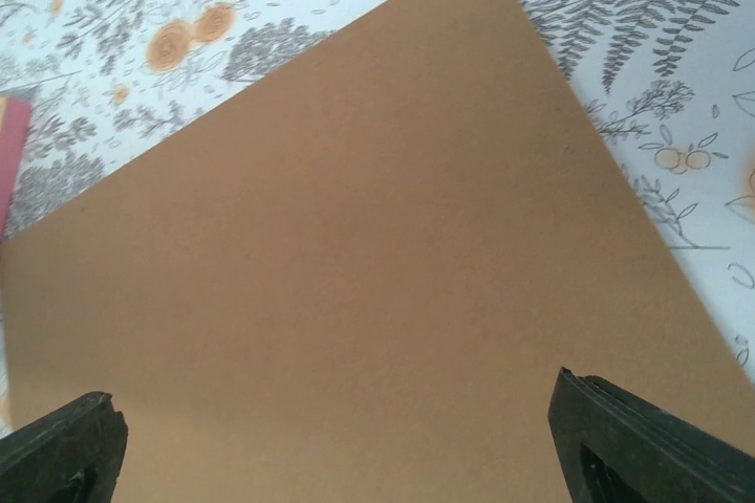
- sideways move needed to align with the brown board at 324,287?
- left by 0.008 m
- Forward distance along the gripper's pointing direction, fingertips to the brown board at 324,287?
A: 0.138 m
B: 0.286 m
- A
